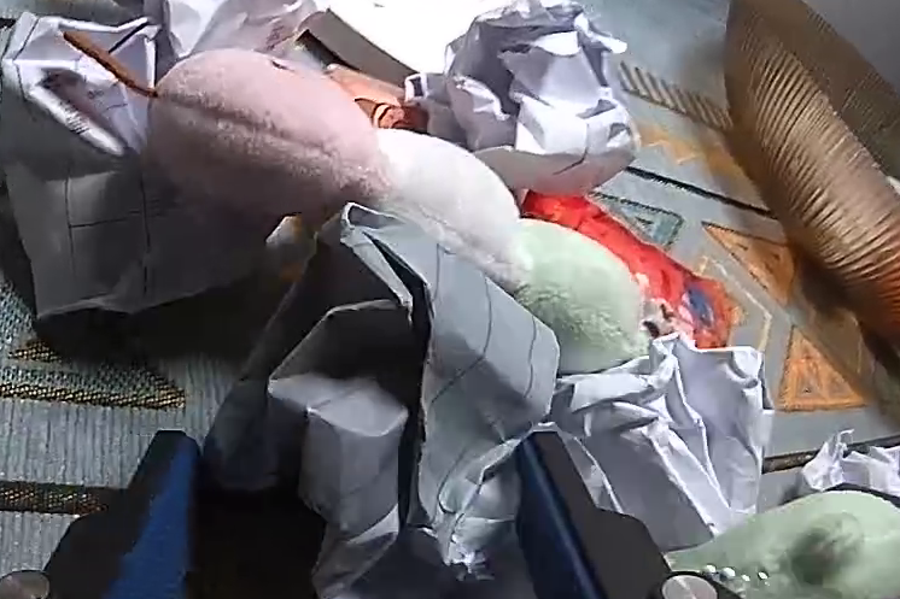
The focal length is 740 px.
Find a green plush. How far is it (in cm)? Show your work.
Pixel: (577, 287)
Edge pixels: (534, 219), (620, 363)
Apparent size = √((620 − 534)² + (363 − 219)²) = 168 px
Real size ≈ 3.4 cm
Distance from the camera = focal length × real size / apparent size = 740 × 3.4 / 168 = 15.0 cm
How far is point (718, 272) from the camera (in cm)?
27.2
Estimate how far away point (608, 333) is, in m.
0.139
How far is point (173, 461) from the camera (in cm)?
10.9
